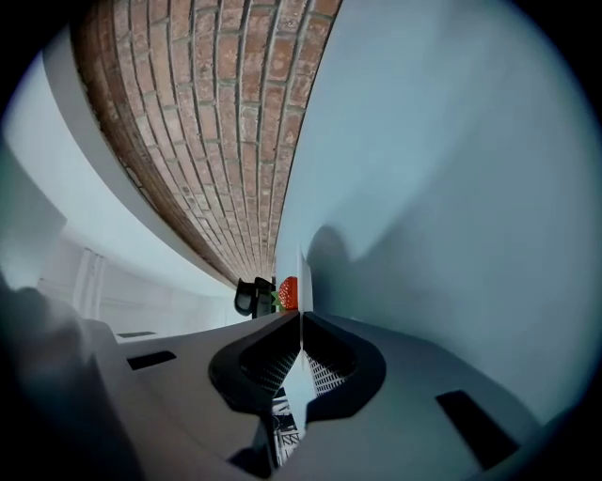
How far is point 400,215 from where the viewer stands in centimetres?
6.6

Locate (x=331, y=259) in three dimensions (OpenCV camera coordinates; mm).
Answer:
(30, 21, 144)

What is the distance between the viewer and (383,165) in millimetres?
76

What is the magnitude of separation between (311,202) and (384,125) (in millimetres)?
156

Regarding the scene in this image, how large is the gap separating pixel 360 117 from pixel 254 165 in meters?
0.429

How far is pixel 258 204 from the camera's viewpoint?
2.017 ft

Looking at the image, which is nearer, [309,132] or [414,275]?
[414,275]

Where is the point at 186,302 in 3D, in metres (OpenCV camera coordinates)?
(-2.900, 1.582, 2.778)

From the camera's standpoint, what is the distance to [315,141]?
0.694ft

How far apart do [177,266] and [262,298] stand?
773mm

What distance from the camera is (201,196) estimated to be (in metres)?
0.528

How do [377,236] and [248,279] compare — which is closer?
[377,236]

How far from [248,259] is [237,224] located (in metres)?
0.609

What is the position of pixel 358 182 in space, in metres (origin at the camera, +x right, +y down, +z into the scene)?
(0.044, -0.045, 0.102)

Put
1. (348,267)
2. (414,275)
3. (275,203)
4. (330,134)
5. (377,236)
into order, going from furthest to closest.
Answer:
(275,203), (330,134), (348,267), (377,236), (414,275)

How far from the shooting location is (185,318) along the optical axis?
263.7cm

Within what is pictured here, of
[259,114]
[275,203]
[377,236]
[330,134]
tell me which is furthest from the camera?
[275,203]

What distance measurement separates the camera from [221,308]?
343.0 cm

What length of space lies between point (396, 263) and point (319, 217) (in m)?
0.130

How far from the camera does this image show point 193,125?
10.65 inches

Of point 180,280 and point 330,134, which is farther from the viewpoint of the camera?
point 180,280

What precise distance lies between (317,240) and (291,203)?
0.264 m

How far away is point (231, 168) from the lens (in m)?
0.432
